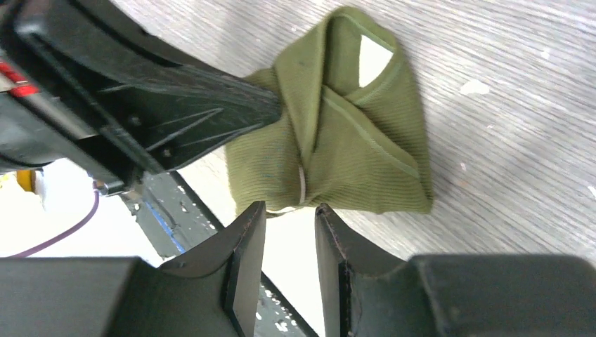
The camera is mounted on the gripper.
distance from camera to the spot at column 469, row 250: 15cm.
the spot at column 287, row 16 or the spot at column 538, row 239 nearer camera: The spot at column 538, row 239.
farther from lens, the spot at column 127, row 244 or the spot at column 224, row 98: The spot at column 127, row 244.
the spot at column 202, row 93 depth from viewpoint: 16cm.
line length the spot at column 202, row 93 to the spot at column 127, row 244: 34cm.
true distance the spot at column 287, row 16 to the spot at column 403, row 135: 11cm.
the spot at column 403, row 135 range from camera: 16cm.
